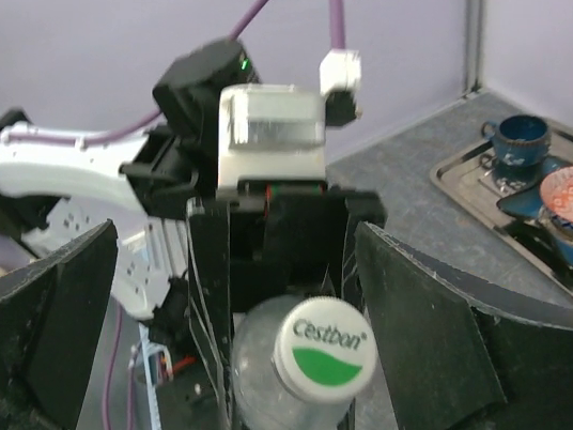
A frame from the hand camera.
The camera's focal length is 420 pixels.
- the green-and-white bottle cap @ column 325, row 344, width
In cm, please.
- 3.2 centimeters.
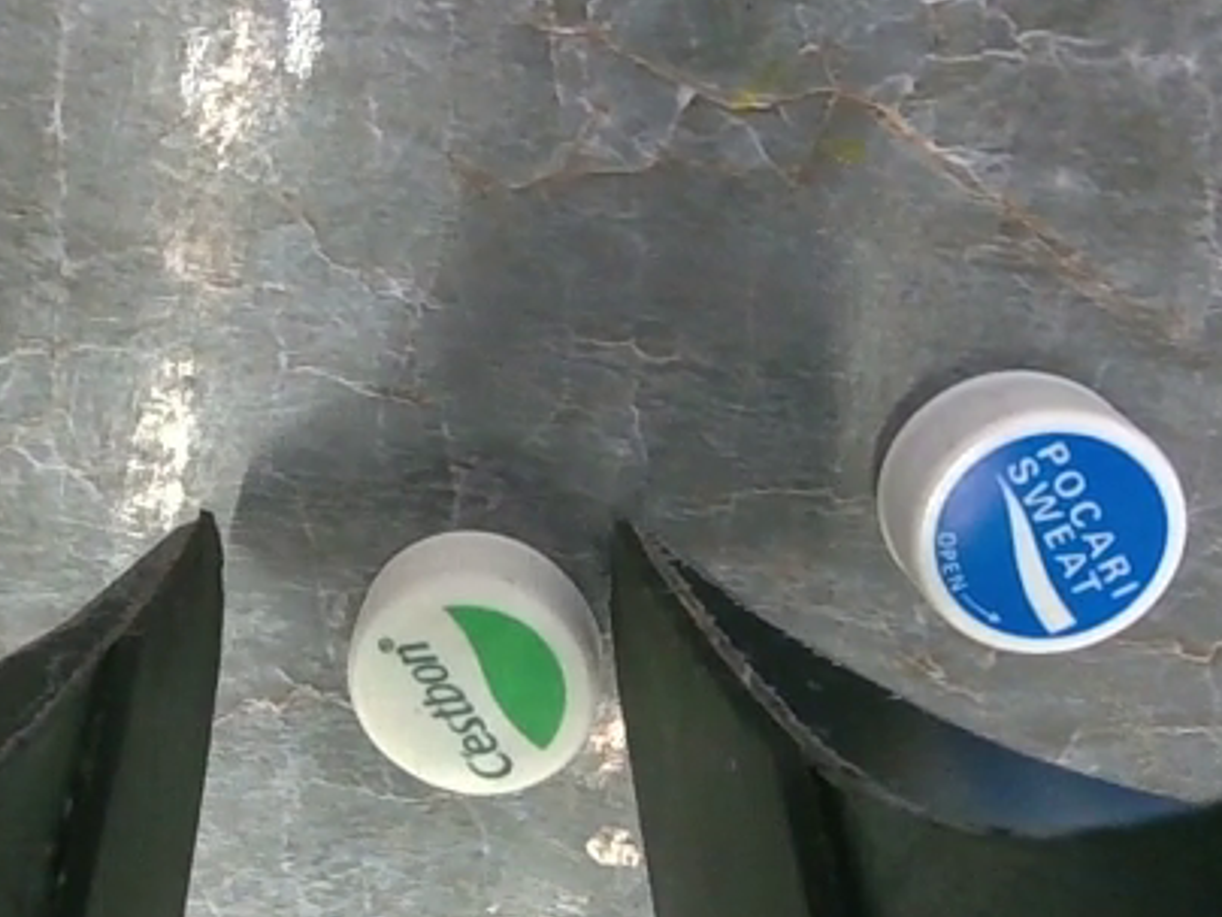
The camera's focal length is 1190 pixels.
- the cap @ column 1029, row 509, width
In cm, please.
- 3.3 centimeters.
